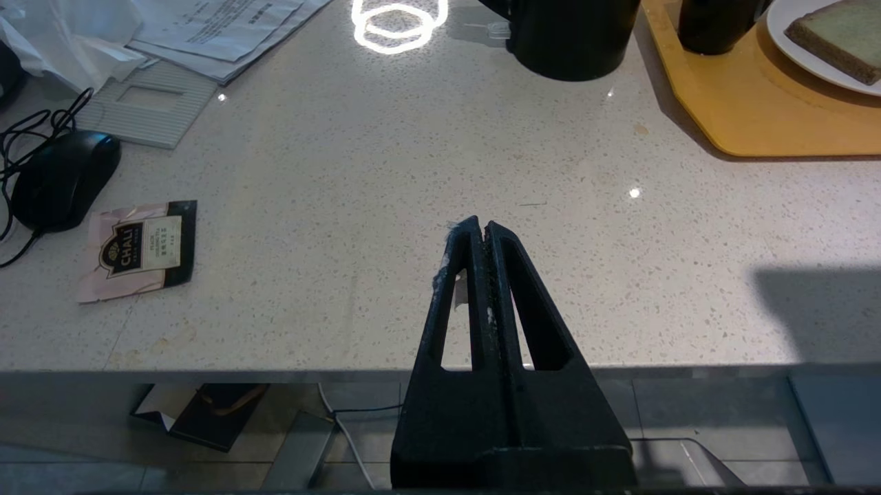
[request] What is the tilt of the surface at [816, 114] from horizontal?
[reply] 0°
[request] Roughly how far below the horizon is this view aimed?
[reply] 58°
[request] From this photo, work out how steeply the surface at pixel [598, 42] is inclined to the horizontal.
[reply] 84°
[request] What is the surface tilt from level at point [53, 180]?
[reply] 12°
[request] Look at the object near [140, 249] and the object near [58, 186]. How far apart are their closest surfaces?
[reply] 0.9 cm
